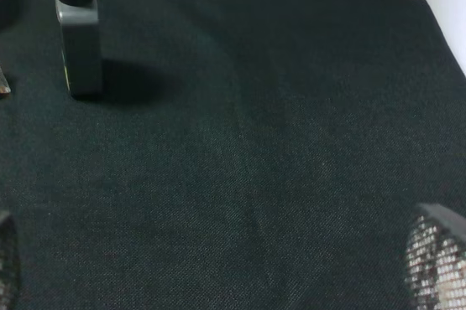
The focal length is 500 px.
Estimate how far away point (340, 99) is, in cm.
55.4
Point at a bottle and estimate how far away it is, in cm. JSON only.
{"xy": [76, 8], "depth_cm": 45.4}
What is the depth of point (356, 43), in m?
0.625
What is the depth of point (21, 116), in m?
0.494
